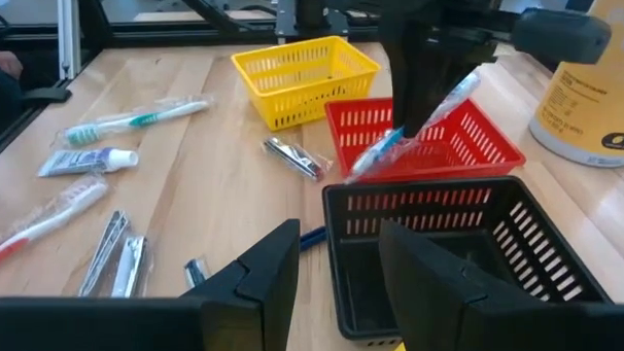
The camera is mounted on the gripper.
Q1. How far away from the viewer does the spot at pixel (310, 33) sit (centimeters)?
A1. 55.5 centimeters

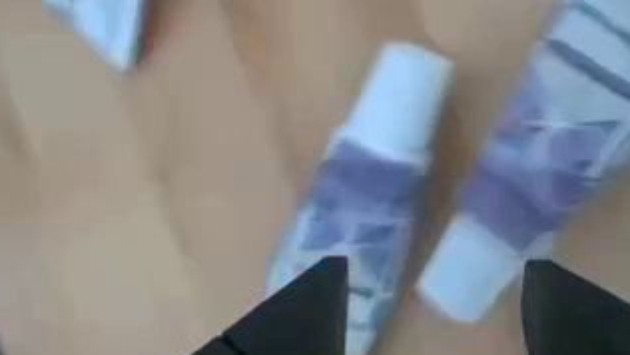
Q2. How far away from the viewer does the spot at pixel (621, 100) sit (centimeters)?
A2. 12.2 centimeters

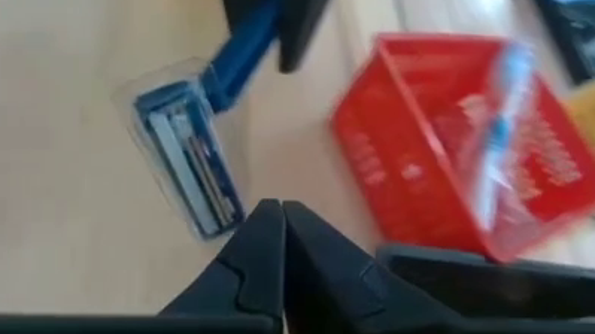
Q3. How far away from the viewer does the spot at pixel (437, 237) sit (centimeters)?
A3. 22.2 centimeters

